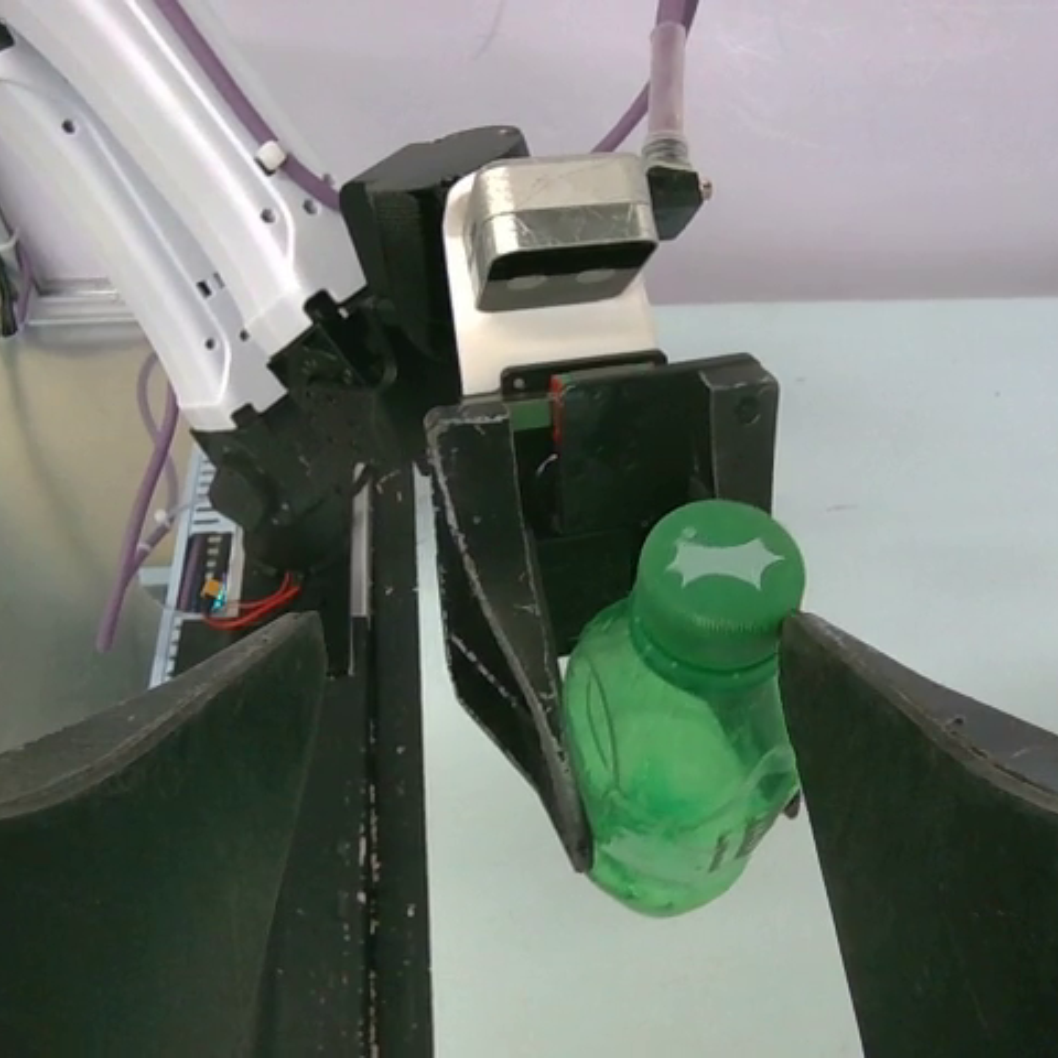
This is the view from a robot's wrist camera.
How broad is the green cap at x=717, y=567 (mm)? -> ~28 mm.
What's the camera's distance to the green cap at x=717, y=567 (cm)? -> ~15.3 cm.
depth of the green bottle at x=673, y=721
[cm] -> ~17.3 cm.
